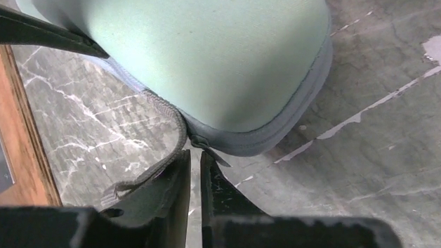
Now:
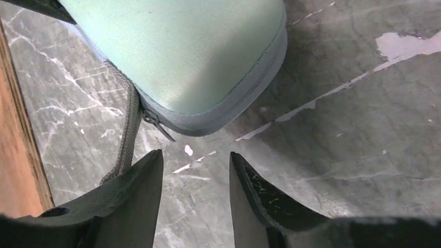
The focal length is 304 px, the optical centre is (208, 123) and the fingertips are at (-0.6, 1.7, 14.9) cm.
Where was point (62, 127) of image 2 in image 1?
[83, 164]
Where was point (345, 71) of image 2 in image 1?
[391, 80]
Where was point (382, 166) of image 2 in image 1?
out of view
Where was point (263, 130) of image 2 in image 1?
[304, 149]
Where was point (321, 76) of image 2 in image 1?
[365, 88]
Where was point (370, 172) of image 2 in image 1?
[432, 185]
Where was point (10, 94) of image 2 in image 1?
[27, 135]
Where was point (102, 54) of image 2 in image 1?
[140, 83]
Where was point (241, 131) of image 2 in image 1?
[279, 153]
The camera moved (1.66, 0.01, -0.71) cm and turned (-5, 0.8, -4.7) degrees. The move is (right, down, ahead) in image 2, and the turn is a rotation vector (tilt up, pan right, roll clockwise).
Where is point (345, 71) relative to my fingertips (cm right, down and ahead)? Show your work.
Match in image 1: (391, 80)
Lens distortion: small
With the camera's turn undone = (391, 80) rotated by (5, -0.8, 4.7) degrees = (392, 68)
Shift in x = 392 - 345 = 47 px
Pixels from centre = 392 - 208 = 184 px
Depth = (focal length * move right - pixels from centre * move ahead) / shift = (304 * 1.66 - 184 * (-0.71)) / 47 = (504.64 - (-130.64)) / 47 = 635.28 / 47 = 13.5 cm
Right of the camera = (x - centre x) * depth / focal length = (345 - 208) * 13.5 / 304 = 6.1 cm
Down from the camera = (y - centre y) * depth / focal length = (71 - 123) * 13.5 / 304 = -2.3 cm
From the fingertips = (right, down, depth) - fingertips = (6.1, -2.3, 13.5) - (-0.6, 1.7, 14.9) = (6.7, -4.0, -1.4) cm
Between the fingers? no
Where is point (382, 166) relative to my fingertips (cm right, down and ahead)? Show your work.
Match in image 1: out of view, so can't triangulate
Depth ~ 13.2 cm
Right of the camera = (x - centre x) * depth / focal length = (382 - 208) * 13.2 / 304 = 7.6 cm
Down from the camera = (y - centre y) * depth / focal length = (166 - 123) * 13.2 / 304 = 1.9 cm
From the fingertips = (right, down, depth) - fingertips = (7.6, 1.9, 13.2) - (-0.6, 1.7, 14.9) = (8.2, 0.2, -1.7) cm
Between the fingers? no
